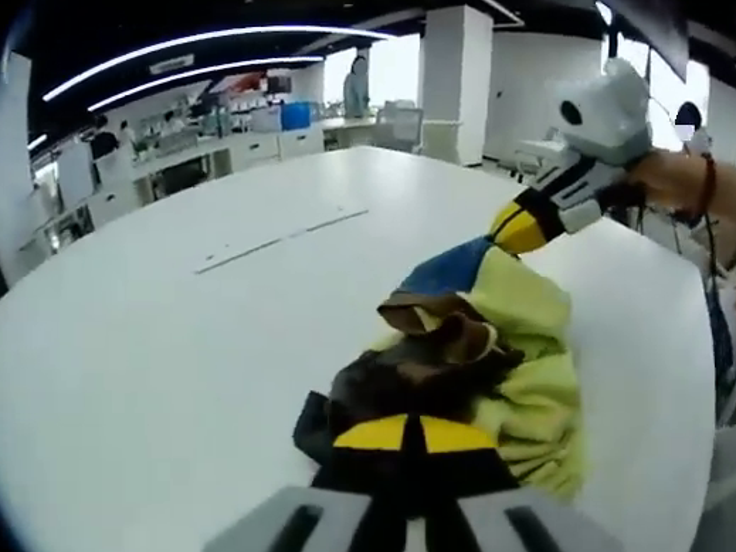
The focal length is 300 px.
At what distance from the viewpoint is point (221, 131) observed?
4.572m

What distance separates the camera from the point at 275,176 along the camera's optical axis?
769 mm

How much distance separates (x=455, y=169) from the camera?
31.15 inches

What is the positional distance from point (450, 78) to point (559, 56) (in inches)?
76.87

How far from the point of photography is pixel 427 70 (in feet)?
12.675

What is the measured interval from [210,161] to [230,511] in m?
3.082

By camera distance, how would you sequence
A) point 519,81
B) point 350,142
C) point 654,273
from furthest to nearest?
point 519,81 → point 350,142 → point 654,273

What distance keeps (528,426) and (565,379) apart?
37 mm

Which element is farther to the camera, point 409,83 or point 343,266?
point 409,83

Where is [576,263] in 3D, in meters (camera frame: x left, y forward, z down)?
(-0.295, 0.352, -0.022)

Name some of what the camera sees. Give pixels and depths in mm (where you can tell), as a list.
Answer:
- bunched garment (491, 355): 153 mm
- white table (156, 372)

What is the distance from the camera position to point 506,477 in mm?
64

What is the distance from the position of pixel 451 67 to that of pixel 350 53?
9.711 feet

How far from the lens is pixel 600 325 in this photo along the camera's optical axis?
24.3 cm

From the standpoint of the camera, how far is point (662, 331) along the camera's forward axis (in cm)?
21.9

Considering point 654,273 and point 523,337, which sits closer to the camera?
point 523,337

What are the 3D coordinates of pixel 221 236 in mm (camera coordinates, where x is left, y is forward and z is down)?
(248, 461, -68)

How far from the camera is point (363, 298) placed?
305mm
